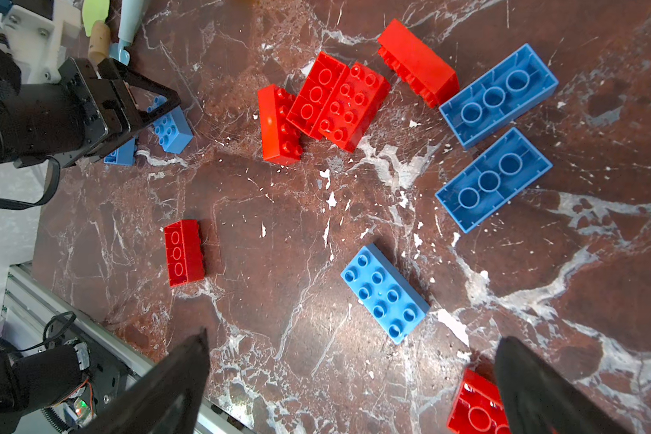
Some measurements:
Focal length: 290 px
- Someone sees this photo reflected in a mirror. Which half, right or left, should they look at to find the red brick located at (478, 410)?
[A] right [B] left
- B
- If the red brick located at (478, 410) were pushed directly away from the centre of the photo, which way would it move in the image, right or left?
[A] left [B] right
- B
